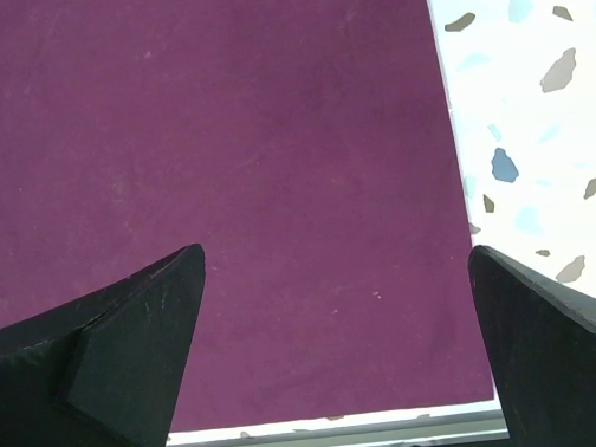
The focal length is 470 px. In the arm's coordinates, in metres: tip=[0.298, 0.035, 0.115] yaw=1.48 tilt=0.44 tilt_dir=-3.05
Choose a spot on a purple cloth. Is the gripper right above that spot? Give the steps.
Purple cloth: pixel (214, 78)
Spot straight below the gripper: (355, 147)
Offset right in the image ~ -0.072 m
Offset up in the image ~ 0.036 m
Image right, in the arm's axes = (cos(yaw), sin(yaw)) = (cos(1.48), sin(1.48)) = (0.091, 0.996)
Image up, in the arm's axes = (-sin(yaw), cos(yaw)) = (-0.996, 0.091)
Move = offset right * image right + offset up * image up = -0.072 * (0.091, 0.996) + 0.036 * (-0.996, 0.091) = (-0.042, -0.068) m
Target = tip + move = (0.298, 0.035) + (-0.042, -0.068) = (0.256, -0.033) m
Distance to move = sqrt((-0.042)**2 + (-0.068)**2) = 0.080 m
Lined up (within 0.02 m)? 0.080 >= 0.02, so no
